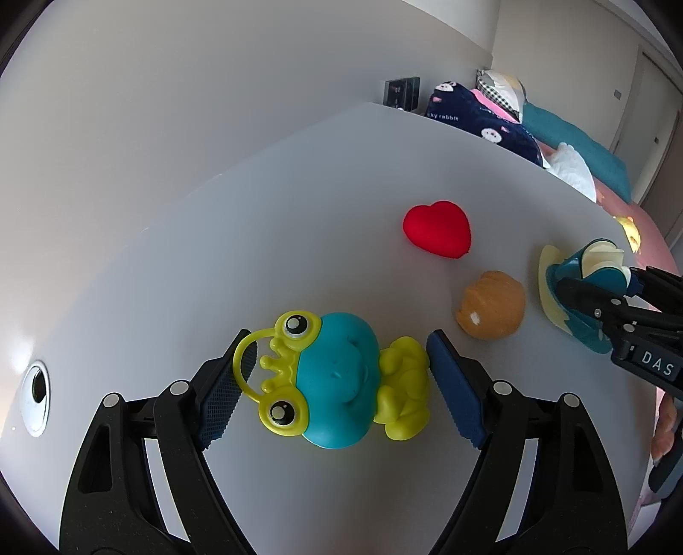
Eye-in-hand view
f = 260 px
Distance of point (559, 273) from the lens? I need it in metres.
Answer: I'd say 0.133 m.
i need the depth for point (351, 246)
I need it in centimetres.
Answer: Estimated at 16.9 cm.
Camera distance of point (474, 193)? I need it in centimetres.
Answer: Roughly 22.1 cm from the viewpoint.
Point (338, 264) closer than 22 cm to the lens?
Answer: Yep.
